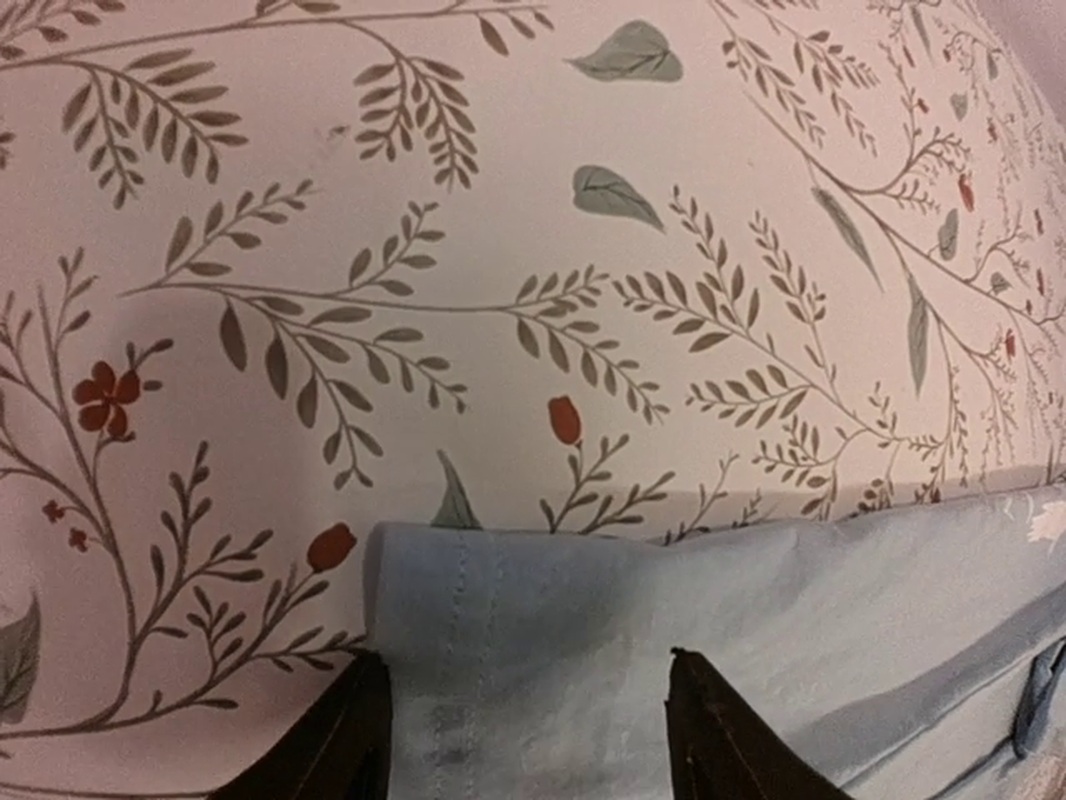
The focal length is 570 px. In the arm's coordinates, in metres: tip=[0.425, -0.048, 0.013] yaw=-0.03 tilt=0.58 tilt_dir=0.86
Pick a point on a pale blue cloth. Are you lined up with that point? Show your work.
Pale blue cloth: pixel (883, 637)
Where the gripper would land: (509, 656)
Error right in the picture ≈ 0.132 m
Error up in the picture ≈ -0.031 m (as if seen from straight overhead; perspective puts the point's pixel above the landing spot)
Picture right, in the arm's axes = (cos(yaw), sin(yaw)) = (cos(-0.03), sin(-0.03)) = (1.000, -0.030)
Picture up, in the arm's axes = (-sin(yaw), cos(yaw)) = (0.030, 1.000)
Move = error right × picture right + error up × picture up = 0.132 × (1.000, -0.030) + (-0.031) × (0.030, 1.000) = (0.131, -0.035) m
Target = tip + move = (0.425, -0.048) + (0.131, -0.035) = (0.556, -0.083) m
Distance to move = √(0.131² + (-0.035)²) = 0.136 m
Lined up (within 0.02 m)? 0.136 ≥ 0.02, so no
